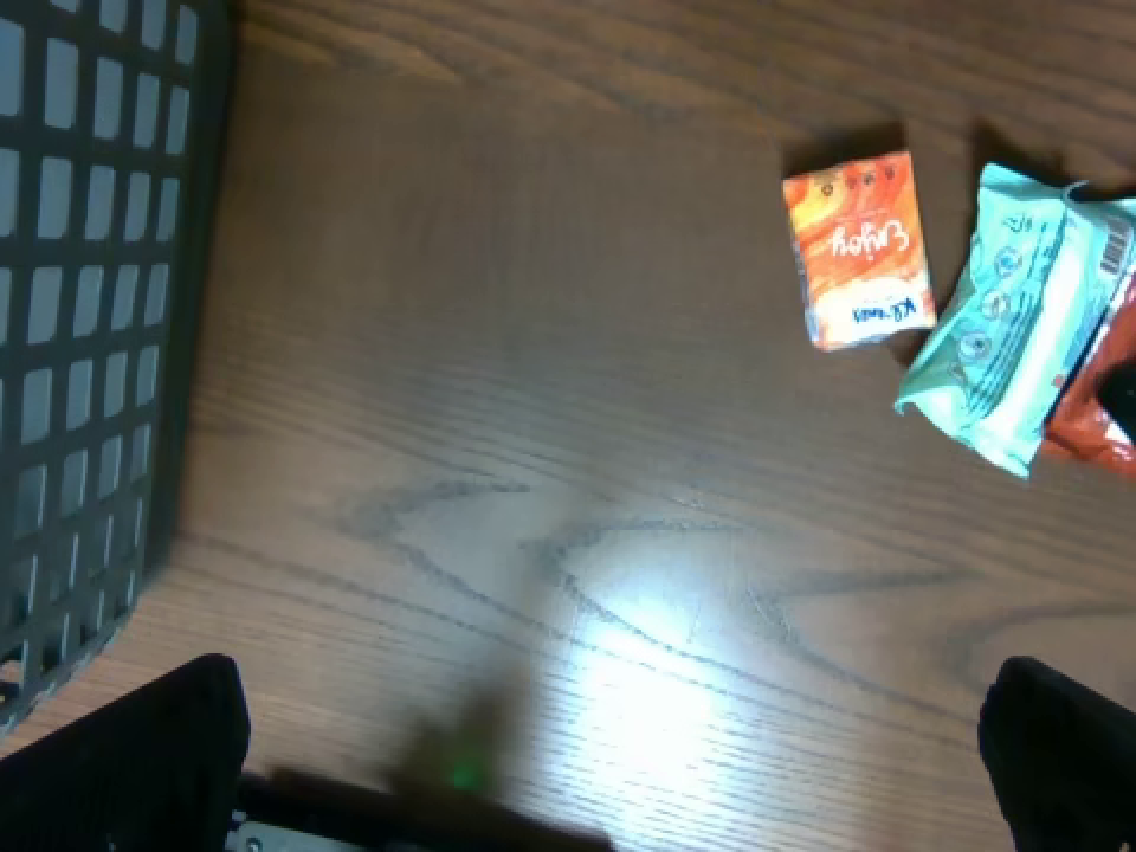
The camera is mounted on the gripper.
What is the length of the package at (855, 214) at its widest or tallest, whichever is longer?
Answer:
about 7.3 centimeters
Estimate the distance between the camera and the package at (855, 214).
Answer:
about 31.4 centimeters
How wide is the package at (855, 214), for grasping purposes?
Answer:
about 4.9 centimeters
